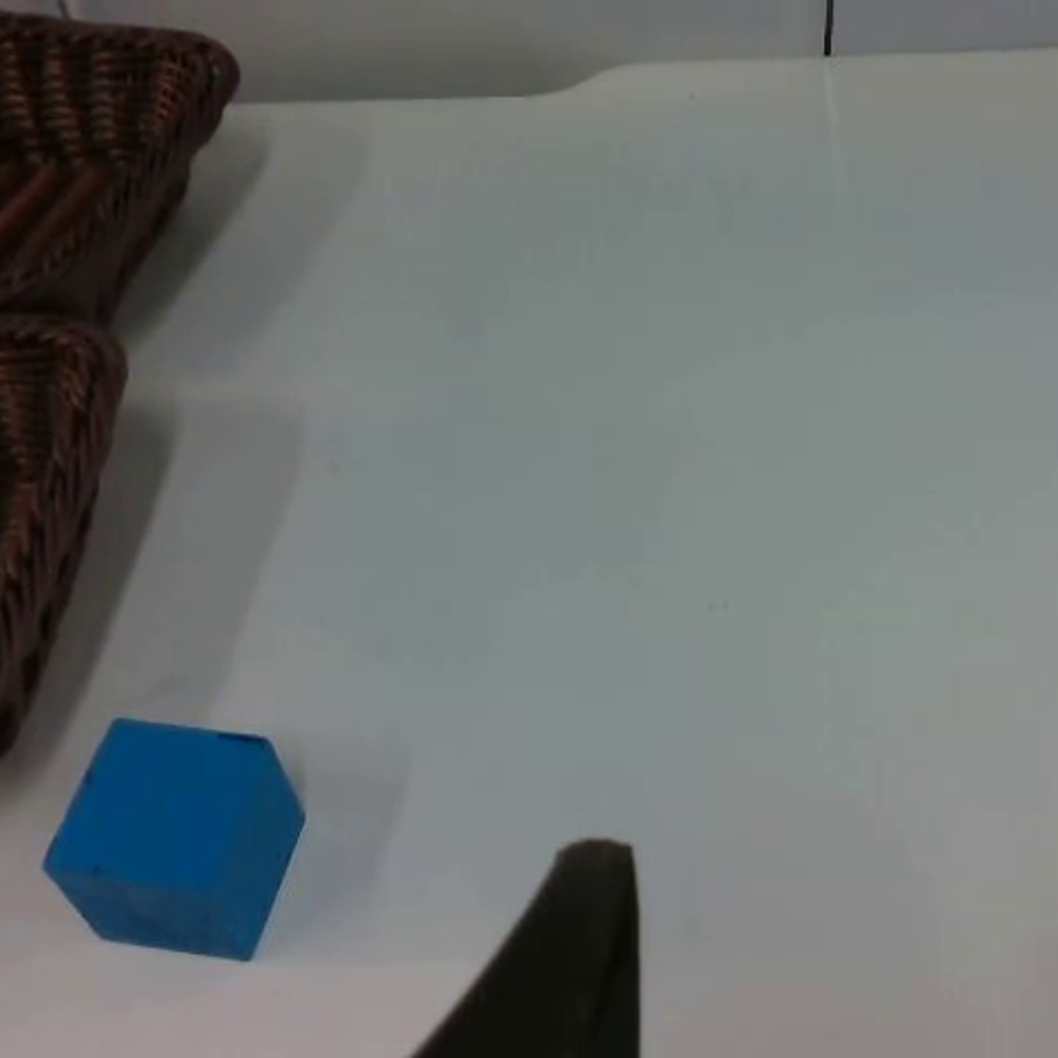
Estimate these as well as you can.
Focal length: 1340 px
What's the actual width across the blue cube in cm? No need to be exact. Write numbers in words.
Seven centimetres.
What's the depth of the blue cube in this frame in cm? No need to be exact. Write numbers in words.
Thirty-eight centimetres.
